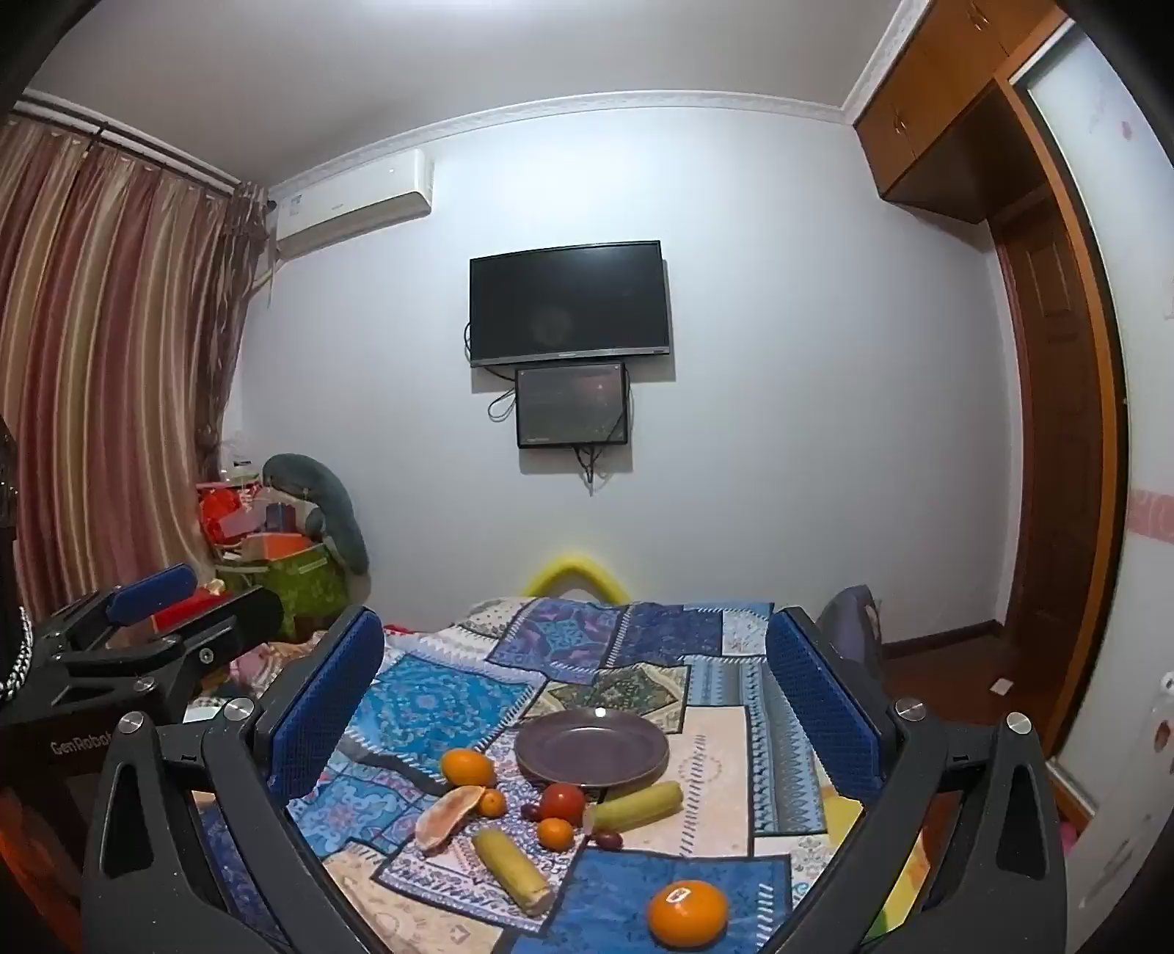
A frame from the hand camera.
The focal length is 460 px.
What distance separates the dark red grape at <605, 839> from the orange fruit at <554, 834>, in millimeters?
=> ~51 mm.
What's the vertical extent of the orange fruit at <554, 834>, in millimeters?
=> ~28 mm.
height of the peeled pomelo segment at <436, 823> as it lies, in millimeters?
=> ~25 mm.
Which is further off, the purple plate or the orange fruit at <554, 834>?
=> The purple plate.
